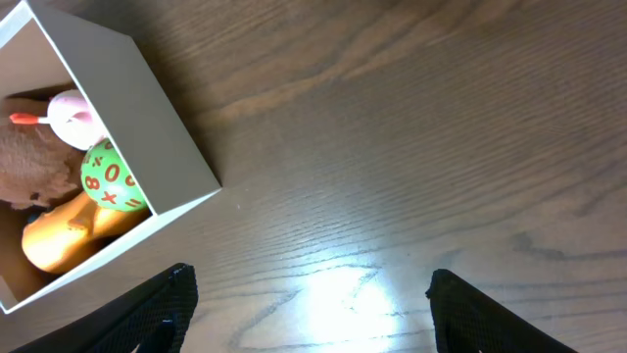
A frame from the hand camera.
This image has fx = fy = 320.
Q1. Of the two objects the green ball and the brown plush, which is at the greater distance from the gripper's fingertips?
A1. the brown plush

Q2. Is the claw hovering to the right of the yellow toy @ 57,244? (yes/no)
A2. yes

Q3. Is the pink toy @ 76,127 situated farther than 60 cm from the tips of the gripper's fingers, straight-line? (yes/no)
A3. no

